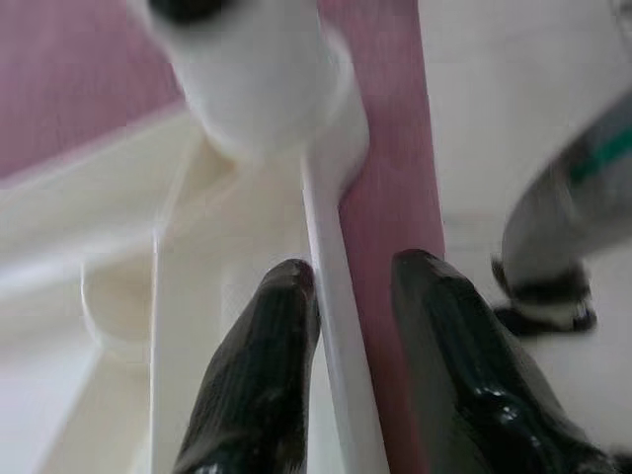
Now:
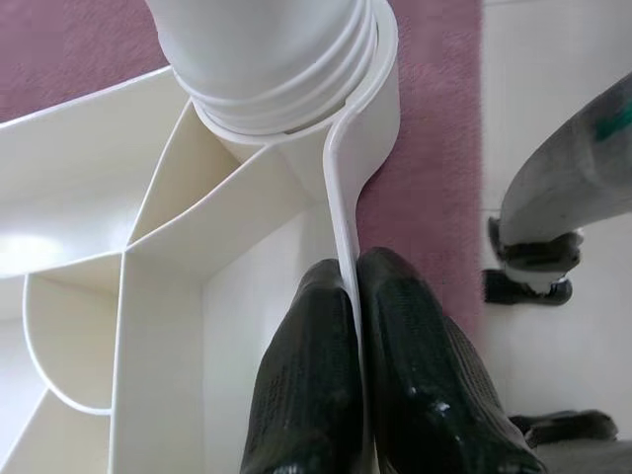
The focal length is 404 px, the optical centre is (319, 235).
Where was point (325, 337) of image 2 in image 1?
on the gripper
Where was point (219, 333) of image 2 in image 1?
hidden
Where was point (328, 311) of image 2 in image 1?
on the gripper
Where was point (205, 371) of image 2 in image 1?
hidden
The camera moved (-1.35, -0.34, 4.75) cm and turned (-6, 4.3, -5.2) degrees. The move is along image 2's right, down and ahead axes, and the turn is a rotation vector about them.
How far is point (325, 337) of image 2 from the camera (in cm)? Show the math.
Match in image 1: it moves with the camera, so can't triangulate
Depth by eye: about 6.2 cm
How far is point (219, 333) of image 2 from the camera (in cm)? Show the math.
Match in image 1: hidden, so can't triangulate
Depth by eye: about 14.3 cm
